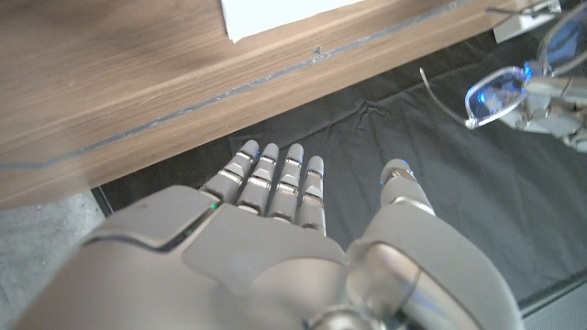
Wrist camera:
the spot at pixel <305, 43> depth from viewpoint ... 257 millimetres
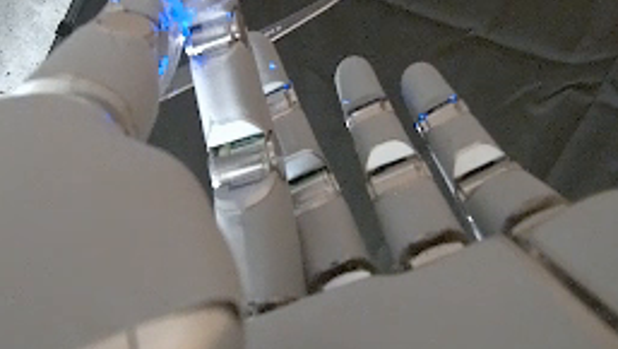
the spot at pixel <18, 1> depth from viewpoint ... 869 millimetres
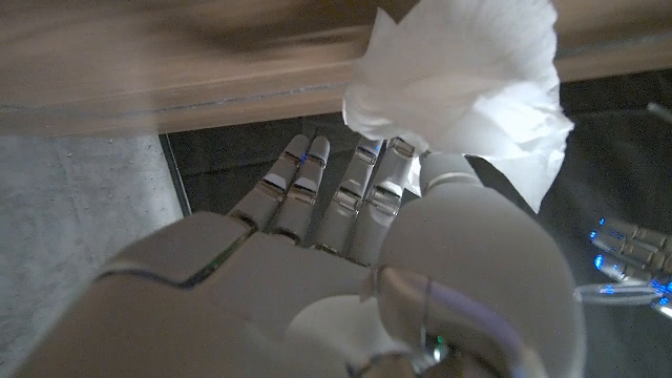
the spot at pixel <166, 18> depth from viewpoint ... 95 millimetres
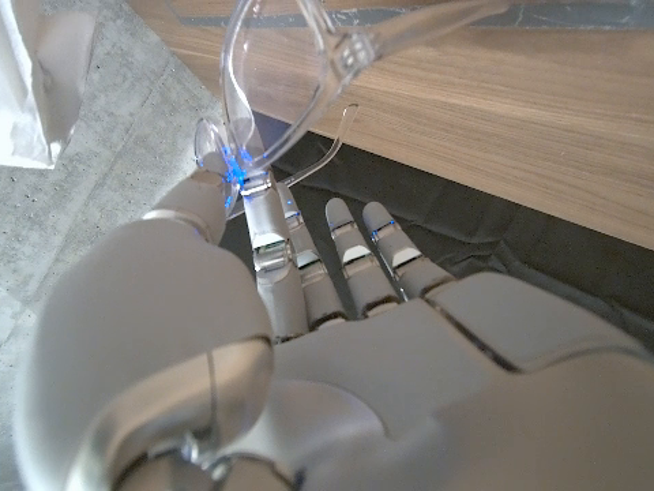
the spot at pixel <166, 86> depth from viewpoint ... 788 millimetres
